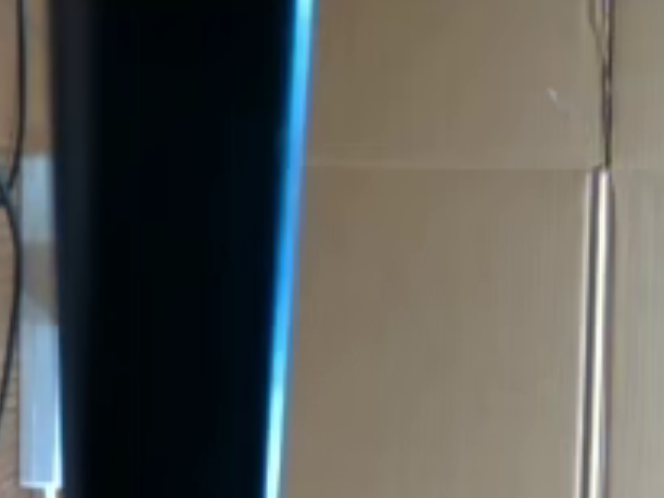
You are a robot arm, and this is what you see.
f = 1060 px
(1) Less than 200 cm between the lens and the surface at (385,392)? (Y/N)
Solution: Y.
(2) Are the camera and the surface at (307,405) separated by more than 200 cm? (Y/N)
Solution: N.
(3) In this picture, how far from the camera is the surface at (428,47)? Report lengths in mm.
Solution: About 1034 mm from the camera.
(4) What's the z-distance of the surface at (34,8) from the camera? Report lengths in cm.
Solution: I'd say 64.0 cm.
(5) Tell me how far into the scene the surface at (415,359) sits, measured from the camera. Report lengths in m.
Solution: 1.031 m or so.
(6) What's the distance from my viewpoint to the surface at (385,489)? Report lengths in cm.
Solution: About 103.0 cm from the camera.
